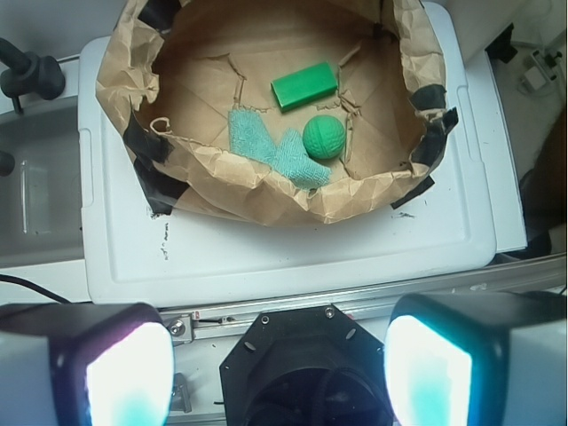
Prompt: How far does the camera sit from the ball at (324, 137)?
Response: about 26.6 centimetres

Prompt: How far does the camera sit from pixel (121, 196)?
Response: about 29.2 centimetres

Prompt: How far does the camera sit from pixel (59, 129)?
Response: about 31.0 centimetres

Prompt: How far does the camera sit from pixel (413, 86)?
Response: about 20.2 centimetres

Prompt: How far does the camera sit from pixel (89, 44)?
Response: about 30.3 centimetres

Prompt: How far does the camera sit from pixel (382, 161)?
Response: about 28.8 centimetres

